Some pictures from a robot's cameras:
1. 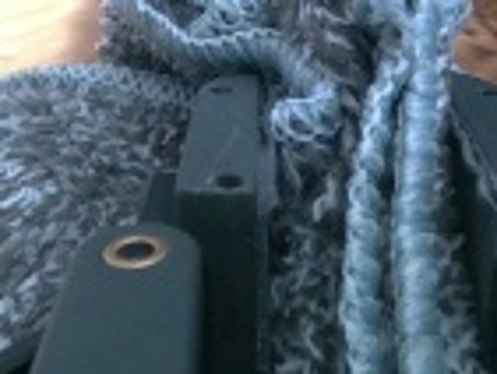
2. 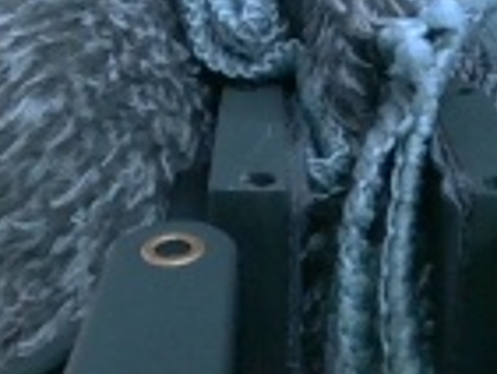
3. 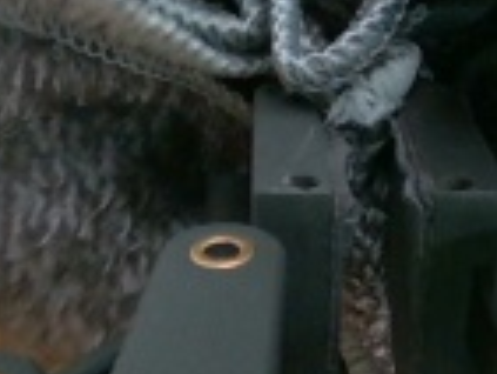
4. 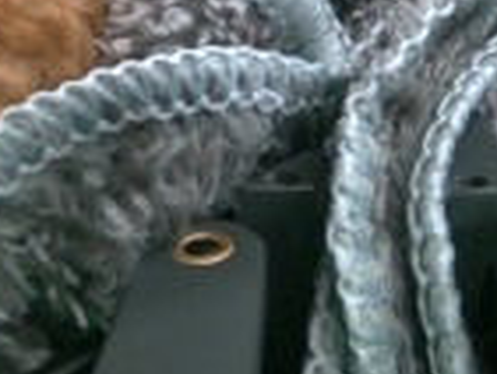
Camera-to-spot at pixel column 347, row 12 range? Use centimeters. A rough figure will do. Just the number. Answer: 11
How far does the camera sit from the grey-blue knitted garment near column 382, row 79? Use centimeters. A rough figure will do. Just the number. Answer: 9
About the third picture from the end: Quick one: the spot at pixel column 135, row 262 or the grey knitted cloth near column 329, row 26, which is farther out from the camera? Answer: grey knitted cloth near column 329, row 26
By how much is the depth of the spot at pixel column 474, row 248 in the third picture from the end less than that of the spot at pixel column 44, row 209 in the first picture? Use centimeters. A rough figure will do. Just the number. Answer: 3
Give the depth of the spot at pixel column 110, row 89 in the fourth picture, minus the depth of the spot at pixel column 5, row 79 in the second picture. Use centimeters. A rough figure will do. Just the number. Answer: -3
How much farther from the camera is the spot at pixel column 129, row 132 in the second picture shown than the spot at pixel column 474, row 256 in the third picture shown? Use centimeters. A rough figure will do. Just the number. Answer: 2
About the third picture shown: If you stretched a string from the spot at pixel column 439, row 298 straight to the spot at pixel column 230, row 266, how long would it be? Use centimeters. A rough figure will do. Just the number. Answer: 3
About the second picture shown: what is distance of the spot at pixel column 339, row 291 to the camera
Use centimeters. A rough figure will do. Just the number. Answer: 9
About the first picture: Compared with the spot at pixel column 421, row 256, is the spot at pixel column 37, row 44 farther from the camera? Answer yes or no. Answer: Yes.
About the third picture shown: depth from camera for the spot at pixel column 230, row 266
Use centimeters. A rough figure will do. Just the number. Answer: 8
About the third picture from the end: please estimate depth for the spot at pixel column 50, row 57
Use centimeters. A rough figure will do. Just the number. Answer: 11
